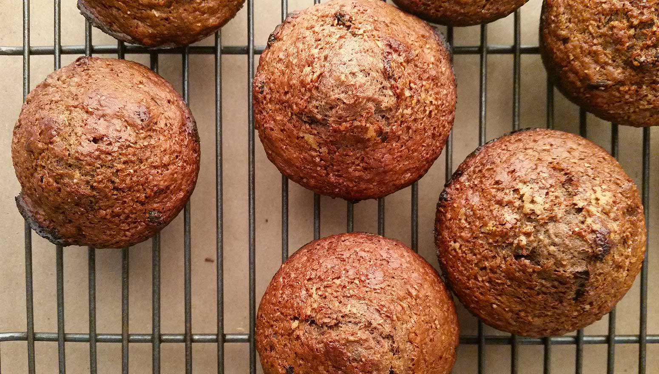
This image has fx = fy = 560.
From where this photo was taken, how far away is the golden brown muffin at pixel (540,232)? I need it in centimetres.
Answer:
Approximately 20 cm
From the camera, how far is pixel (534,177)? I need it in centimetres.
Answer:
Approximately 20 cm
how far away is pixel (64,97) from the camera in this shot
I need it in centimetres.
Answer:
Approximately 21 cm
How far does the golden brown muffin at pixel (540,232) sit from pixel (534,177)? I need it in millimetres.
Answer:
Approximately 20 mm
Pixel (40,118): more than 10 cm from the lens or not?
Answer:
Yes
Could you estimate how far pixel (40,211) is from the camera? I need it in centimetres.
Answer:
Approximately 21 cm
